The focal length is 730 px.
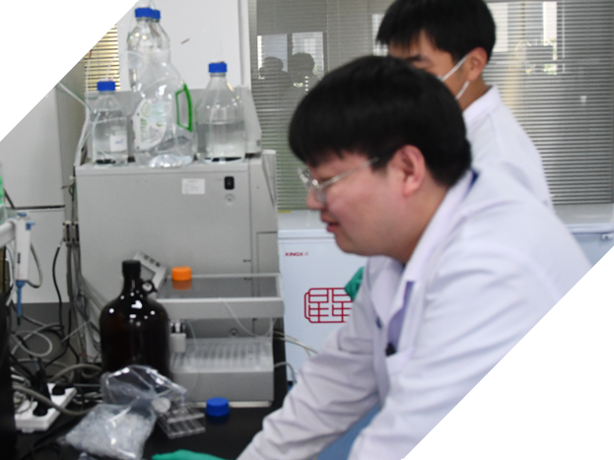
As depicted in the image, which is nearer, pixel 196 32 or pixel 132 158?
pixel 132 158

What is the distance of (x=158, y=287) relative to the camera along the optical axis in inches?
57.8

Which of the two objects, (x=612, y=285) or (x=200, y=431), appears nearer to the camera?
(x=200, y=431)

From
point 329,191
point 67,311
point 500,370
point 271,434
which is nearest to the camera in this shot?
point 500,370

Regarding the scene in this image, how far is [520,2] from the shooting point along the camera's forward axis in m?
3.27

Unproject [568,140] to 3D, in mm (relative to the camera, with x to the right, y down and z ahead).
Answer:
(1199, -413, 3398)

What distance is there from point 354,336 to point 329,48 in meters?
2.39

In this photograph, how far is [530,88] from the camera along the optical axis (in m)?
3.35

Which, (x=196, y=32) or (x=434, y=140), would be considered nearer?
(x=434, y=140)

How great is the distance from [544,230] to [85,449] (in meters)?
0.75

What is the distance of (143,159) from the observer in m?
1.65

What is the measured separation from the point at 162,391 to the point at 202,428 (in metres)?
0.10

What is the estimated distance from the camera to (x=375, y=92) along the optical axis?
0.78 meters

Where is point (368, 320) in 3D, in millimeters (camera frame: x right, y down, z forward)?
(89, 133, 1070)

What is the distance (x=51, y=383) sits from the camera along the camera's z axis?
138 centimetres

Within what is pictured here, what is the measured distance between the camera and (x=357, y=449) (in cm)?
77

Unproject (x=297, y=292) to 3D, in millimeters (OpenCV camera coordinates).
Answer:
(-41, 248, 2903)

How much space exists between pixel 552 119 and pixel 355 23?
39.6 inches

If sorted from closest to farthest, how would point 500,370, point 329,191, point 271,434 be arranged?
point 500,370, point 329,191, point 271,434

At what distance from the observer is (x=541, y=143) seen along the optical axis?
340 cm

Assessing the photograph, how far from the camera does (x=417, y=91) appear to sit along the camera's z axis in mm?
784

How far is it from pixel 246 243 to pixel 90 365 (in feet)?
1.41

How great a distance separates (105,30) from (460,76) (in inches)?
83.0
